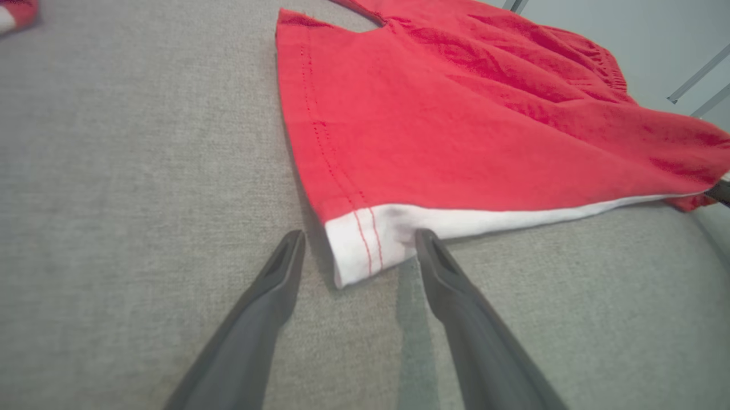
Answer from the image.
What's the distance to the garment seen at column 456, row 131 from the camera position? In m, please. Seen from the camera, the garment seen at column 456, row 131 lies at a depth of 0.150 m.
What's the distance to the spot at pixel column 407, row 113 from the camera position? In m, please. Seen from the camera, the spot at pixel column 407, row 113 lies at a depth of 0.149 m.
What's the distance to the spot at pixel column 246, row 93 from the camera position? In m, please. Seen from the camera, the spot at pixel column 246, row 93 lies at a depth of 0.131 m.
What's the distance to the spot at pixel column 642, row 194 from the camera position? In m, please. Seen from the camera, the spot at pixel column 642, row 194 lies at a depth of 0.175 m.
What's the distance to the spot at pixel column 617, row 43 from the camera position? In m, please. Seen from the camera, the spot at pixel column 617, row 43 lies at a depth of 0.775 m.
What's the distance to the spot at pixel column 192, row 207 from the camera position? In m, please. Seen from the camera, the spot at pixel column 192, row 207 lies at a depth of 0.095 m.
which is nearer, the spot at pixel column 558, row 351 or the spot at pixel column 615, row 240 For the spot at pixel column 558, row 351 versus the spot at pixel column 615, row 240, closer to the camera is the spot at pixel column 558, row 351.
